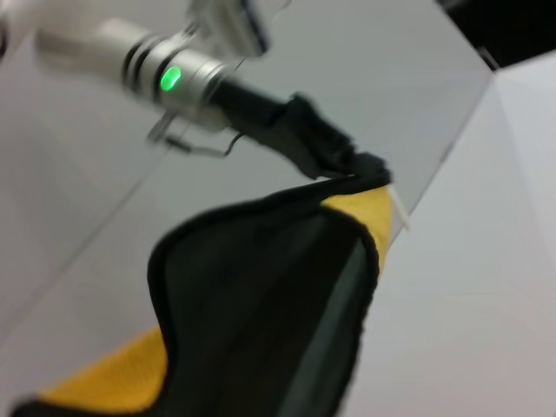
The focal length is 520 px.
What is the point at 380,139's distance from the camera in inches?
34.45

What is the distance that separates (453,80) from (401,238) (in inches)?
12.02

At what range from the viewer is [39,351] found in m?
0.649

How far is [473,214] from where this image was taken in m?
0.787

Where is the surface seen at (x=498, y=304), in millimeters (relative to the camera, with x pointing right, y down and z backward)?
(259, 115, -642)

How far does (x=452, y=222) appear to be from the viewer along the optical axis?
0.809m

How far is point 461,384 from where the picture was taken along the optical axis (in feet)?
1.972

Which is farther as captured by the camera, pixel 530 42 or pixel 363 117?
pixel 530 42

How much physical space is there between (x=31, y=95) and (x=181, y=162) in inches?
7.66

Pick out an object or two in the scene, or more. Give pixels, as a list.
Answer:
- dark towel [261, 294]
- yellow cloth [105, 387]

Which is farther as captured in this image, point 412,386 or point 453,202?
point 453,202

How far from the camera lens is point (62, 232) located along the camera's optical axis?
65.3 cm

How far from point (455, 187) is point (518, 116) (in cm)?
14.9

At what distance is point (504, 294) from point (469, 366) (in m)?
0.101

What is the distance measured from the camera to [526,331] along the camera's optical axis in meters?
0.589

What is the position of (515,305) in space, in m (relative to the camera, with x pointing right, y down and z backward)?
(0.272, 0.112, -0.623)

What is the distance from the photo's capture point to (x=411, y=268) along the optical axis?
80.5 cm

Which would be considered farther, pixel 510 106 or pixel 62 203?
pixel 510 106
